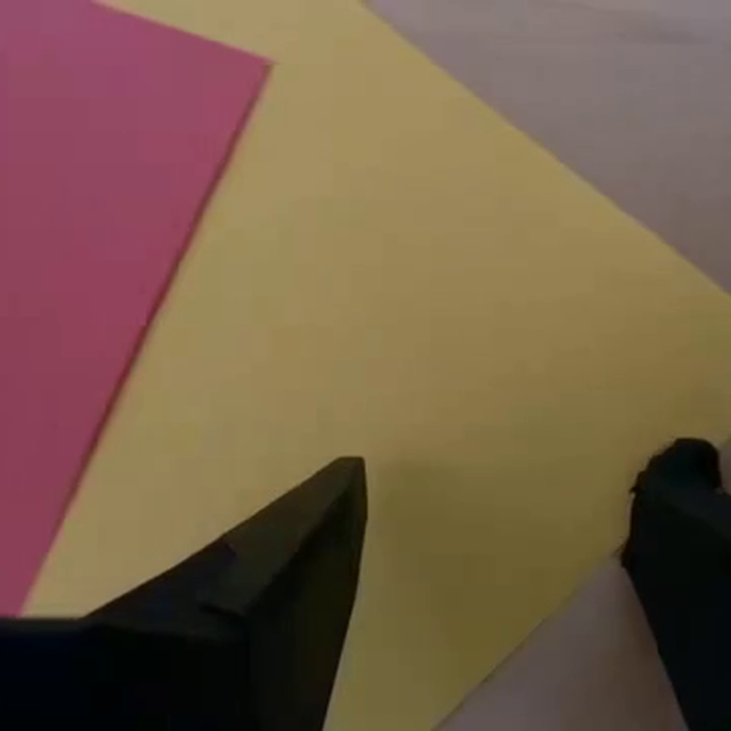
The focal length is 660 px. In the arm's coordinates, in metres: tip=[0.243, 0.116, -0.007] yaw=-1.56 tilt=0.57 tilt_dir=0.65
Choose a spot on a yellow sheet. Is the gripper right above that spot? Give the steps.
Yellow sheet: at (451, 325)
Going straight down, the gripper lands at: (495, 480)
Error right in the image ≈ -0.008 m
Error up in the image ≈ 0.026 m
Image right, in the arm's axes = (cos(yaw), sin(yaw)) = (cos(-1.56), sin(-1.56)) = (0.011, -1.000)
Image up, in the arm's axes = (-sin(yaw), cos(yaw)) = (1.000, 0.011)
Move = error right · image right + error up · image up = -0.008 · (0.011, -1.000) + 0.026 · (1.000, 0.011) = (0.026, 0.008) m
New position = tip + move = (0.243, 0.116) + (0.026, 0.008) = (0.269, 0.124) m
Distance to move = √(0.026² + 0.008²) = 0.027 m
Lined up (within 0.02 m)? 0.027 ≥ 0.02, so no
